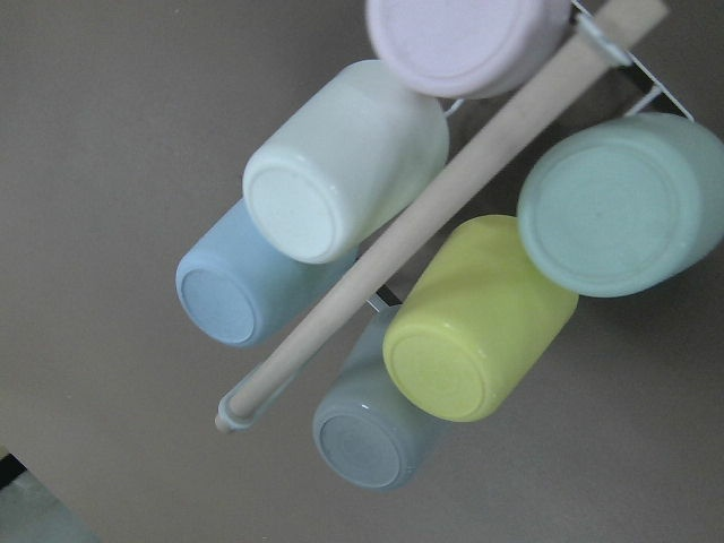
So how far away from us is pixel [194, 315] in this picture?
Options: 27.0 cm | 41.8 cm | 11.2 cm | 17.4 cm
27.0 cm
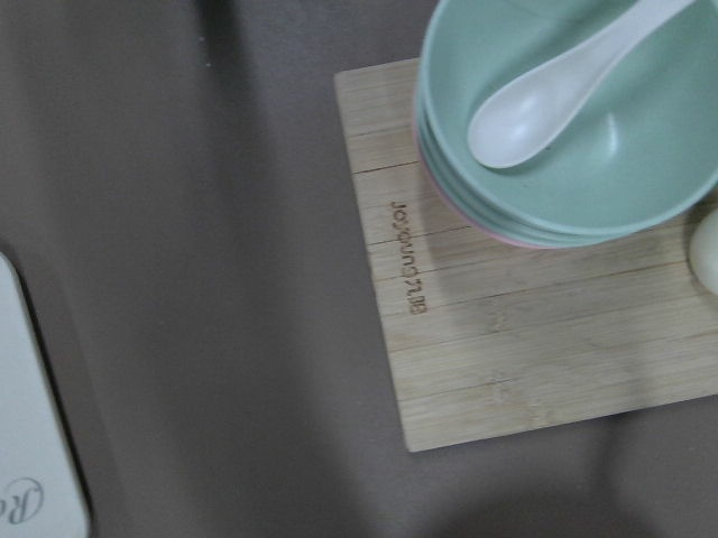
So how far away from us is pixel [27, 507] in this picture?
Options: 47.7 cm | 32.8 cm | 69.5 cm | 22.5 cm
32.8 cm
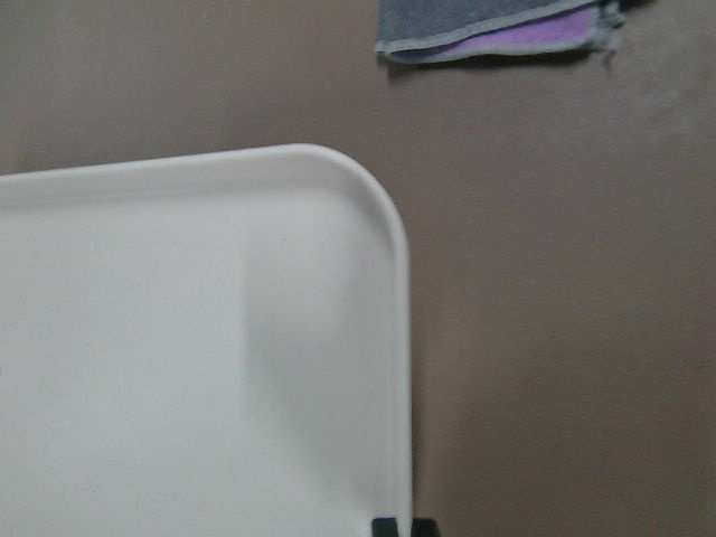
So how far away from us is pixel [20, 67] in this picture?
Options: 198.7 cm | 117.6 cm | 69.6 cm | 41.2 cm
41.2 cm
